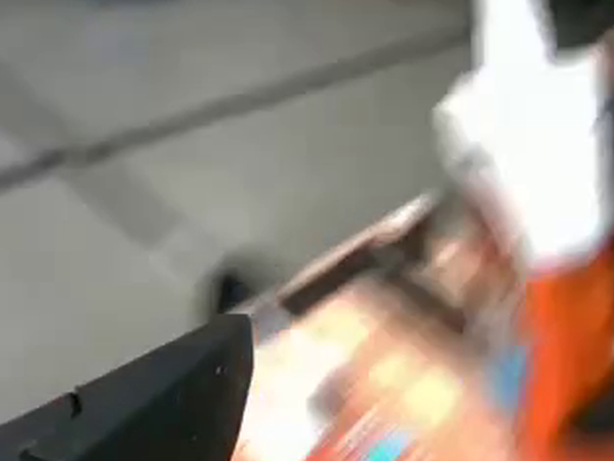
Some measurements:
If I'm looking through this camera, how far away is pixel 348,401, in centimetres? 51 centimetres.
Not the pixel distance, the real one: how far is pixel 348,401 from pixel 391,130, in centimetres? 255 centimetres.
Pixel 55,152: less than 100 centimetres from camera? No.
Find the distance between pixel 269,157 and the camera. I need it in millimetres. 2579 millimetres.
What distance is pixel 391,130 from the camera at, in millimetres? 2958 millimetres.
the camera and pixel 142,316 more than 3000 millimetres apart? No.
